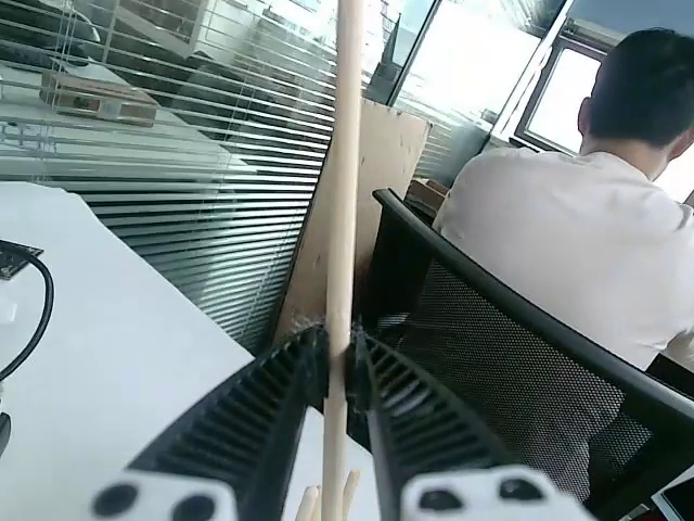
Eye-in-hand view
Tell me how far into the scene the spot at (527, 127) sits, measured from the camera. I'd say 229.6 centimeters.
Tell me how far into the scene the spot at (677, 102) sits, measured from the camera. I'd say 68.4 centimeters.
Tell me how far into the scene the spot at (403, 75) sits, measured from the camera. I'd say 136.4 centimeters.
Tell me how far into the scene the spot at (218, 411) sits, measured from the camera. I'd say 9.8 centimeters.
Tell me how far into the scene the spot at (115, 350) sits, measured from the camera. I'd say 46.5 centimeters.
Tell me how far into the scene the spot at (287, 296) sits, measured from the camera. I'd say 131.8 centimeters.
